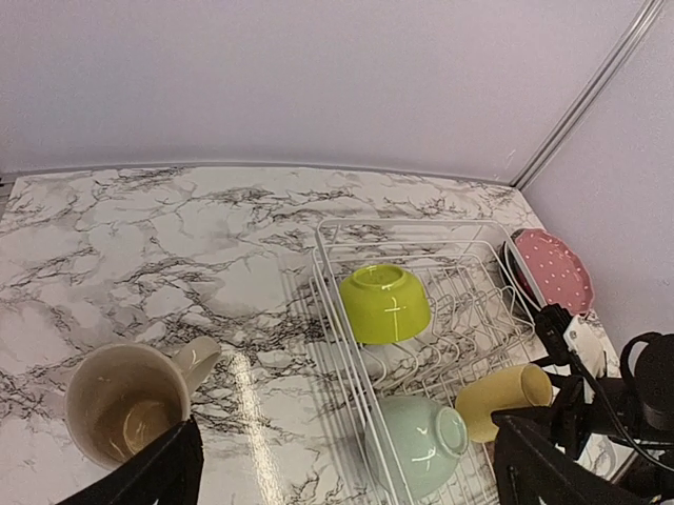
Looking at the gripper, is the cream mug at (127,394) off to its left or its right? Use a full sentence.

Compared with the jaws, the cream mug at (127,394) is off to the left.

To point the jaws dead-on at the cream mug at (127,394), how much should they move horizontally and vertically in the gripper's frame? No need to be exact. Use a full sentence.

In the tool frame, pointing the fingers straight at the cream mug at (127,394) calls for a shift of 20 centimeters left and 14 centimeters down.

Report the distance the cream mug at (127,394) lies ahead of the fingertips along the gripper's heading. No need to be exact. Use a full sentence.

To be level with the cream mug at (127,394), the gripper must still advance 13 centimeters.

